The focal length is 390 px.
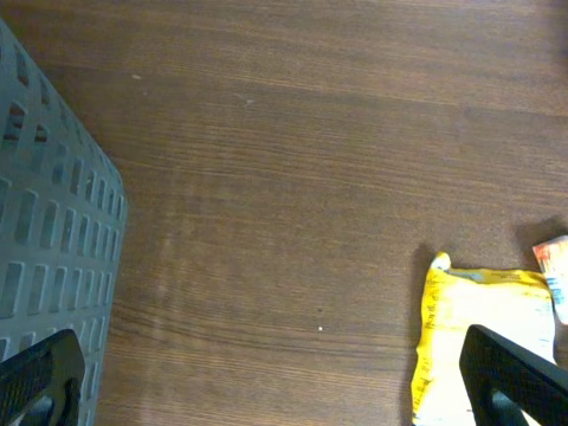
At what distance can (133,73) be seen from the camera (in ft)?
1.360

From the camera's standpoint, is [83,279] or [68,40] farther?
[68,40]

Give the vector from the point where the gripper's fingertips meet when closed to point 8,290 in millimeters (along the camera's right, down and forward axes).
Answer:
(-136, 5, 94)

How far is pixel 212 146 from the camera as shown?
39.9 cm

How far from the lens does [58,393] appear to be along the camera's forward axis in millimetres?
84

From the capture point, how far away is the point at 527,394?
0.073 m

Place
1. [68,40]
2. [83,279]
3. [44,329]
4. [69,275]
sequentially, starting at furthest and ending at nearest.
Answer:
1. [68,40]
2. [83,279]
3. [69,275]
4. [44,329]

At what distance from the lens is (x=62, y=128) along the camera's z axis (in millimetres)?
228

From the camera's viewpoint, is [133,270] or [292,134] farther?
[292,134]

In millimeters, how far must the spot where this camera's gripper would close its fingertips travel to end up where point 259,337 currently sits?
277

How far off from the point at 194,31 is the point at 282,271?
283mm

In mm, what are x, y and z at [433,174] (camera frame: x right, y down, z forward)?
(153, -39, 396)

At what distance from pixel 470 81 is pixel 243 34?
0.830 ft

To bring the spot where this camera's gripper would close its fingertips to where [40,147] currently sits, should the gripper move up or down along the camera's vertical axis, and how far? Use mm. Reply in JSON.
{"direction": "up", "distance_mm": 70}

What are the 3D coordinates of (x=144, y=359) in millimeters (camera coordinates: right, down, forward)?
(-130, 136, 353)

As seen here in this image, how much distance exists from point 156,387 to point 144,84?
30.8 cm

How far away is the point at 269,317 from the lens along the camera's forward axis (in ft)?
1.191

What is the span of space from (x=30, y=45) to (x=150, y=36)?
0.446ft

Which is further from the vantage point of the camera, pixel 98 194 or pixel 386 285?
pixel 386 285

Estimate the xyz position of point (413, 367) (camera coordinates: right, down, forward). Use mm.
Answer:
(120, 143, 356)

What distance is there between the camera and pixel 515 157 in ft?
1.314

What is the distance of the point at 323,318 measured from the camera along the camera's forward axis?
1.194 feet

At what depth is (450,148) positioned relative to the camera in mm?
402

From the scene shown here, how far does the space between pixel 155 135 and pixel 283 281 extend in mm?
201

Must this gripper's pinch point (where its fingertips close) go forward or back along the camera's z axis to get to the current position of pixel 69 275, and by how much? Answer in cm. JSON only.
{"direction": "forward", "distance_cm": 16.6}

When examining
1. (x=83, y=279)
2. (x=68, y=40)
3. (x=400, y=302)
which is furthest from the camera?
(x=68, y=40)

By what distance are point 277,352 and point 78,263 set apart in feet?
0.621
